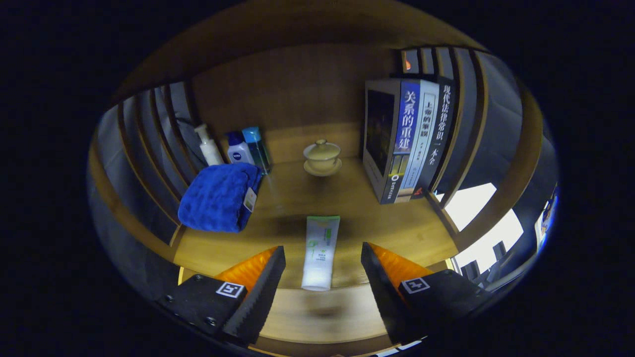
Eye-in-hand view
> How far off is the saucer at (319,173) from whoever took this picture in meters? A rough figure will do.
0.39
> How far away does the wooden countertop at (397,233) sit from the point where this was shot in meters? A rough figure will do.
0.25
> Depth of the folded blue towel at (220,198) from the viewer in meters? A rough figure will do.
0.28
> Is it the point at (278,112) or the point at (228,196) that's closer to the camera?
point at (228,196)
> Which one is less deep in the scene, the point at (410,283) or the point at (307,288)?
point at (410,283)
